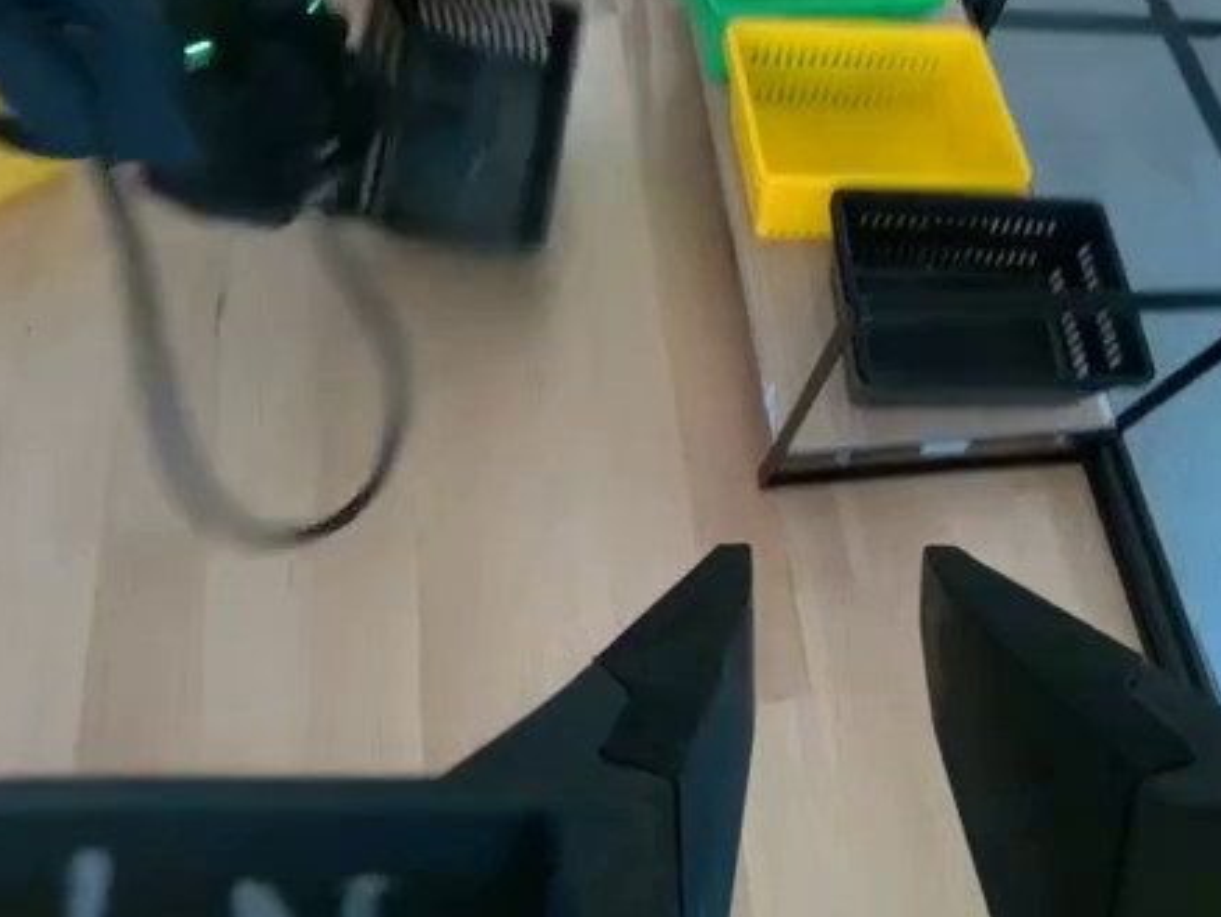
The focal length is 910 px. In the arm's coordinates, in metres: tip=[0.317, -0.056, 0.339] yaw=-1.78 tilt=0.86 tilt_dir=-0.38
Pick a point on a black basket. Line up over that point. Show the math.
Black basket: pixel (929, 246)
Going straight down, the gripper lands at: (615, 820)
Error right in the picture ≈ 0.152 m
Error up in the picture ≈ 0.293 m
Picture right, in the arm's axes = (cos(yaw), sin(yaw)) = (cos(-1.78), sin(-1.78)) = (-0.208, -0.978)
Picture up, in the arm's axes = (-sin(yaw), cos(yaw)) = (0.978, -0.208)
Move = error right × picture right + error up × picture up = 0.152 × (-0.208, -0.978) + 0.293 × (0.978, -0.208) = (0.255, -0.210) m
New position = tip + move = (0.317, -0.056) + (0.255, -0.210) = (0.572, -0.266) m
Length of the move = √(0.255² + (-0.210)²) = 0.330 m
Lined up before moving (within 0.02 m)? 0.330 ≥ 0.02, so no
